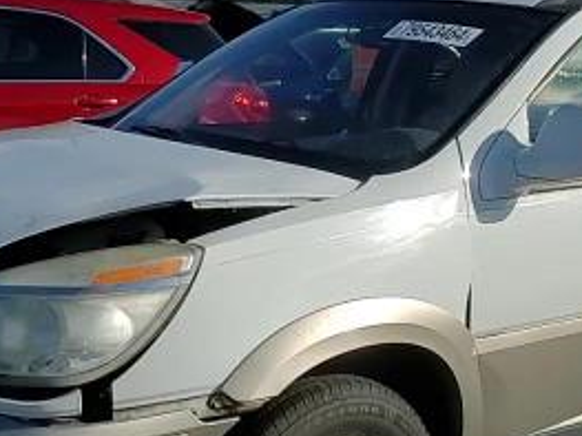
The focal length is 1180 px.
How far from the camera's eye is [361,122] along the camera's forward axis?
356cm

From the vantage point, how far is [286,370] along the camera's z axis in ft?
9.22

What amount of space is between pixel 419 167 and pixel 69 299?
105cm

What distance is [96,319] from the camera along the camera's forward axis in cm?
261

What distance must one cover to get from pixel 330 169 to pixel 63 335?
37.3 inches

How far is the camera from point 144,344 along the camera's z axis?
8.66ft

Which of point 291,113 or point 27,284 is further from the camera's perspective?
point 291,113

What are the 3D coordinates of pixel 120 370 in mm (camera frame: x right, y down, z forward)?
(-373, 336, 2613)

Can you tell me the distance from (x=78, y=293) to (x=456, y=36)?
1.61 metres

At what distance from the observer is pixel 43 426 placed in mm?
2555

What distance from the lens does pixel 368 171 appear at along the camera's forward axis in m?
3.17

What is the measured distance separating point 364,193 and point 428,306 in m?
0.34

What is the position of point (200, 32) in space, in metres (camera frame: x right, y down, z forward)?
(-0.61, -1.25, 8.04)

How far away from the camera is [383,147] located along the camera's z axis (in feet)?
10.9

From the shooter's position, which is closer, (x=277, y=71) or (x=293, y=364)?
(x=293, y=364)

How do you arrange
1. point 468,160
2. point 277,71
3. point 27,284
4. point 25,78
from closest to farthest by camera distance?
point 27,284 → point 468,160 → point 277,71 → point 25,78

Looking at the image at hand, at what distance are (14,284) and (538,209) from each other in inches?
58.6

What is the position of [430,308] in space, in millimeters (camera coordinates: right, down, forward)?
(366, 238, 3080)

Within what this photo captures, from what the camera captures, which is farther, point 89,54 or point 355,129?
point 89,54

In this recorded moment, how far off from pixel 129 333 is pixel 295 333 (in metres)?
0.42

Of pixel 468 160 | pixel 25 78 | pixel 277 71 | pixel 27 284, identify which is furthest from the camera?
pixel 25 78

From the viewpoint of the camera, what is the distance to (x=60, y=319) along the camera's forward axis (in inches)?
102

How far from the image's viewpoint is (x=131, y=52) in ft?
25.0
